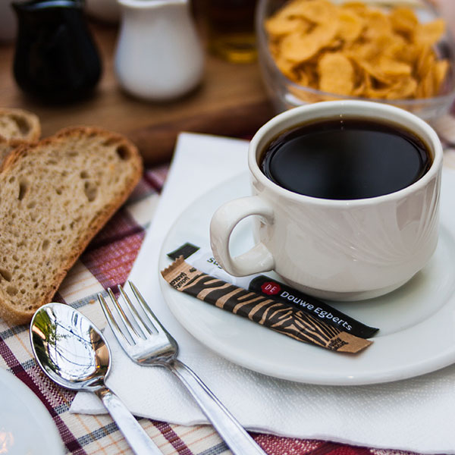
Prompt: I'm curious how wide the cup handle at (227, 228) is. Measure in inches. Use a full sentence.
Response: The true width of the cup handle at (227, 228) is 1.1 inches.

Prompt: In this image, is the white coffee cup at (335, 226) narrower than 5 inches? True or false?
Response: True

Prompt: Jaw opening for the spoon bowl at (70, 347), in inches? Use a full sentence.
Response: The estimated width of the spoon bowl at (70, 347) is 1.2 inches.

